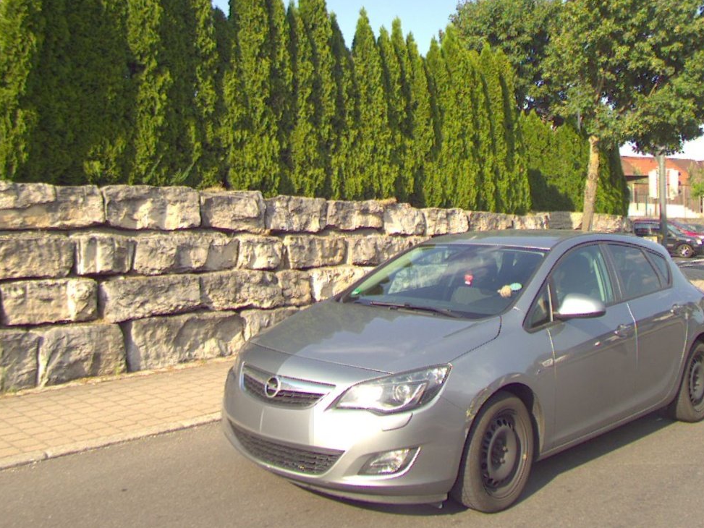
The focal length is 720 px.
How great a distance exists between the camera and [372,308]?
4.48 m

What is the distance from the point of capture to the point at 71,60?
294 inches

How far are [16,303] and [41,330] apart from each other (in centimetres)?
33

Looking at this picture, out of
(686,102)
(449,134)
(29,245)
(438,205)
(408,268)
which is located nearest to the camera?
(408,268)

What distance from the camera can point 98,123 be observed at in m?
7.62

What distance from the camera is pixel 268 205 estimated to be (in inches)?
359

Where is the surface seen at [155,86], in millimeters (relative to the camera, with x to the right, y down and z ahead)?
(-2295, -1987, 8139)

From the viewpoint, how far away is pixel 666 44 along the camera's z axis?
48.4 ft

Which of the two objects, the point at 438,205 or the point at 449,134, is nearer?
the point at 438,205

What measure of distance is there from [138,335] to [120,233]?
107 centimetres

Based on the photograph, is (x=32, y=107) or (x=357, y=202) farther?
(x=357, y=202)

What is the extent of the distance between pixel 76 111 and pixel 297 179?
3.21 meters

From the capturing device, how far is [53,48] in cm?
728

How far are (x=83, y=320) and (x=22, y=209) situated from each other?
1.19 meters

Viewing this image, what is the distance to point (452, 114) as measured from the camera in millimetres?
12828

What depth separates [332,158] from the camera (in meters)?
10.3

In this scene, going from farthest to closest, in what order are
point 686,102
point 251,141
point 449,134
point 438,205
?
point 686,102, point 449,134, point 438,205, point 251,141

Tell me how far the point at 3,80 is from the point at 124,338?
107 inches

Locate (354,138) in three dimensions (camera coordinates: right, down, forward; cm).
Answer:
(4, -184, 1080)

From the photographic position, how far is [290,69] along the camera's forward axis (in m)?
9.74

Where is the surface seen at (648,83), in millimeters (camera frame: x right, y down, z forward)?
(6657, -3930, 16404)

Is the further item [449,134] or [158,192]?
[449,134]

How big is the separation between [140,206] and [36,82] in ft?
5.31
